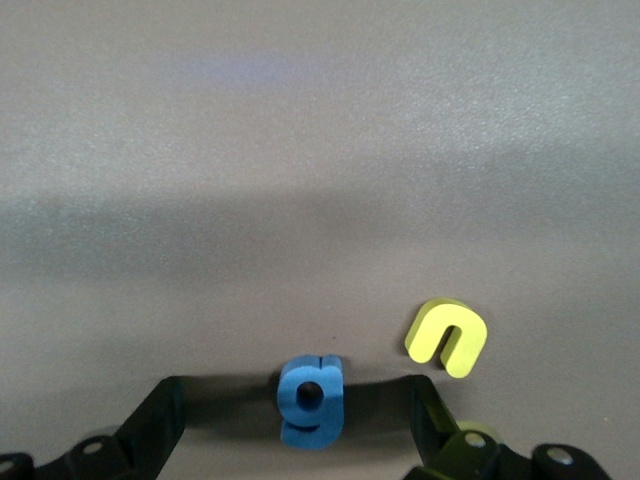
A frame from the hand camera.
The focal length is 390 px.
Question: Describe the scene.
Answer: A black gripper reaches in from the bottom of the view, with a blue letter between its jaws. A yellow curved letter lies nearby to the right, and a pale yellow-green object is partly hidden behind the right jaw. The rest of the plain grey surface is mostly empty.

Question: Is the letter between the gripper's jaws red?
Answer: No, it's blue.

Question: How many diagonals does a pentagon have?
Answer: A pentagon has five diagonals.

Question: how to center the jaws on the point near (x=466, y=346)? left or right, up or down, how much
In centimeters, please.
Answer: 6.0 centimeters to the right, 2.7 centimeters up

Question: fingertips—the blue letter near (x=310, y=401) distance? In centimeters, please.
Answer: 2.5 centimeters

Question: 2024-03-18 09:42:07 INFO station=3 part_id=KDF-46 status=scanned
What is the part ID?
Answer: KDF-46

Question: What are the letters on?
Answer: A plain, smooth grey surface.

